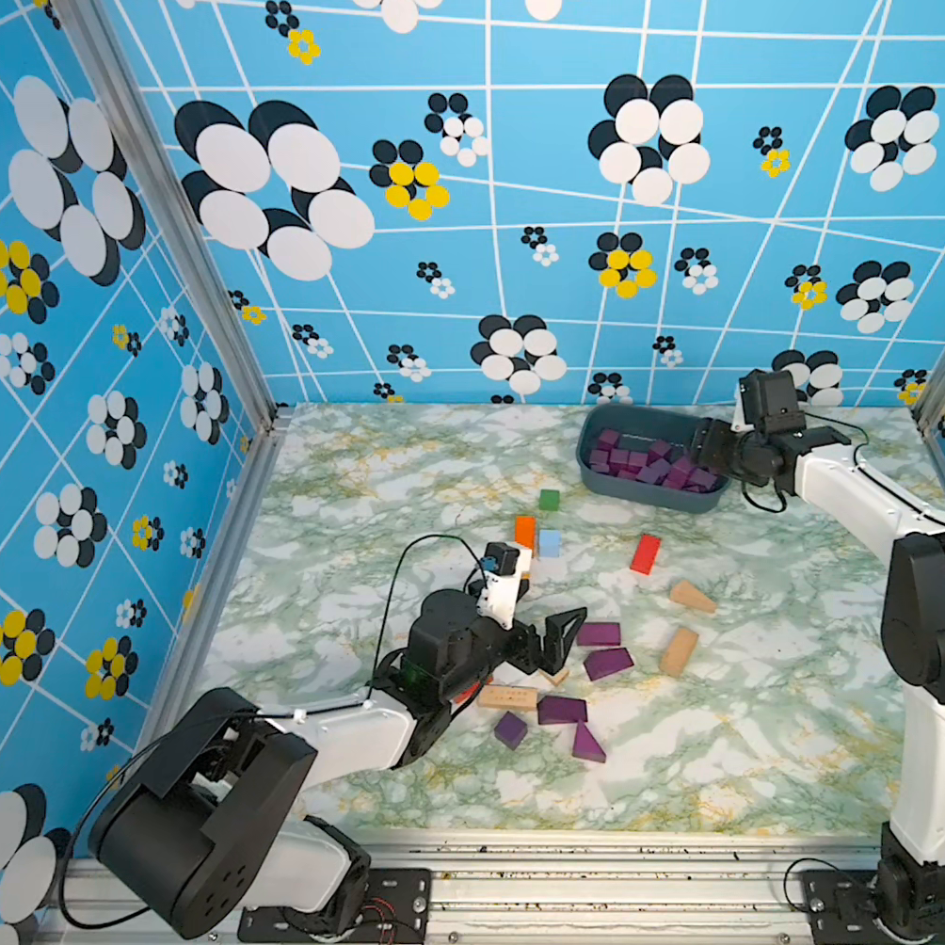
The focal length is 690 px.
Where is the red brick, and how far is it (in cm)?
(647, 546), 105.8 cm
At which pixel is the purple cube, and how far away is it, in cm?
(511, 730), 86.3 cm
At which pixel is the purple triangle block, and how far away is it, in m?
(586, 745), 0.845 m
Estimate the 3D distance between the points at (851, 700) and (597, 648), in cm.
33.6
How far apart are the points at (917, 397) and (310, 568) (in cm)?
107.3
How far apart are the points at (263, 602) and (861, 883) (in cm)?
83.6
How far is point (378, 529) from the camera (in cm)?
107.9
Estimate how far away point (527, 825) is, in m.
0.808
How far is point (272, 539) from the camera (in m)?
1.070
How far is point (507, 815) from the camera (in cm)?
81.7
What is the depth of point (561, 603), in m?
0.991
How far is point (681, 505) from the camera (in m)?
1.090
